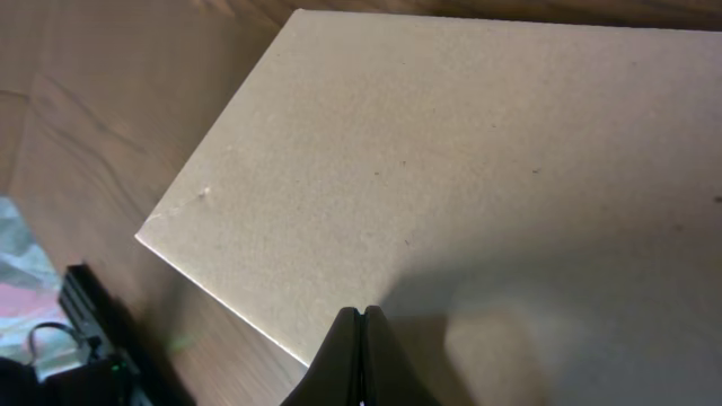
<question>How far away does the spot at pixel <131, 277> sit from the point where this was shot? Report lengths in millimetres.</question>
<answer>~447mm</answer>
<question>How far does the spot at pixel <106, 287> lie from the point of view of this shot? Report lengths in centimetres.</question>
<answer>~47.9cm</answer>
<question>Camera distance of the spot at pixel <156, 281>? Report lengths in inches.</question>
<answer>~16.4in</answer>
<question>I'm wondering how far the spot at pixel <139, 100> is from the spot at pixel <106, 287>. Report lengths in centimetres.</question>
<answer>~24.7cm</answer>
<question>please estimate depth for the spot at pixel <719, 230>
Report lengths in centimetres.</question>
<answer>~8.6cm</answer>
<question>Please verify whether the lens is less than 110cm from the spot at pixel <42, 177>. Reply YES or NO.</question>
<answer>YES</answer>
